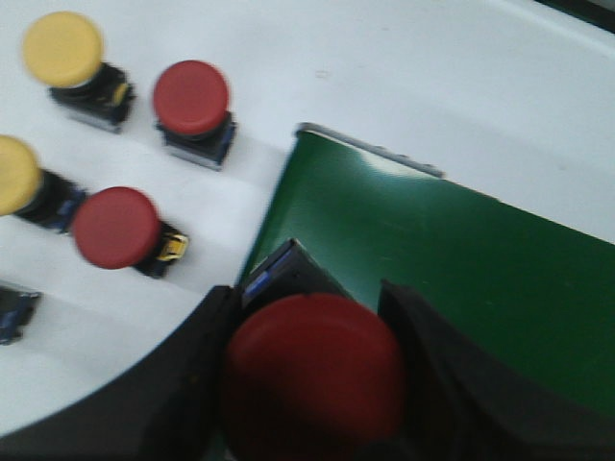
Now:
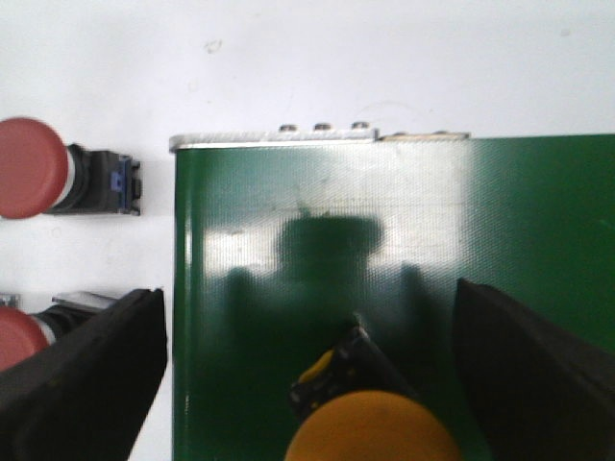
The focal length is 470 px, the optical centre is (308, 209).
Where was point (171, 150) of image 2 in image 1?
[298, 131]
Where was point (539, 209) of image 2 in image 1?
[527, 265]
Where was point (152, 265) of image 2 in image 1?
[213, 212]
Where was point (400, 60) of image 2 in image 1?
[448, 139]
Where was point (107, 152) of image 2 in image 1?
[231, 114]
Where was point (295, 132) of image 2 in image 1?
[389, 152]
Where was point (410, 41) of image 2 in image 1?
[459, 130]
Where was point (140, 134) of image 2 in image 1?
[243, 113]
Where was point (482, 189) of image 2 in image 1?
[496, 239]
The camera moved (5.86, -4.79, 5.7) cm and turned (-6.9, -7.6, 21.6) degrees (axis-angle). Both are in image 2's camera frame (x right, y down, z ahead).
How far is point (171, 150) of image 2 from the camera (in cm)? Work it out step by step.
Match in image 1: (298, 131)
Lens distortion: small
With the camera's turn undone = (298, 131) rotated by (6.9, 7.6, -21.6) degrees = (320, 70)
Shift in x = 320 - 171 = 149 px
Pixels from centre = 320 - 308 = 12 px
Depth = (focal length * move right - pixels from centre * move ahead) / shift = (470 * 5.86 - 12 * 5.7) / 149 = (2754.2 - 68.4) / 149 = 2685.8 / 149 = 18.0 cm
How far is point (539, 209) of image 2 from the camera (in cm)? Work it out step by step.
Match in image 1: (527, 265)
Lens distortion: small
With the camera's turn undone = (527, 265) rotated by (6.9, 7.6, -21.6) degrees = (603, 108)
Shift in y = 108 - 209 = -101 px
Pixels from centre = 108 - 209 = -101 px
Depth = (focal length * move down - pixels from centre * move ahead) / shift = (470 * (-4.79) - (-101) * 5.7) / (-101) = (-2251.3 - (-575.7)) / (-101) = -1675.6 / (-101) = 16.6 cm
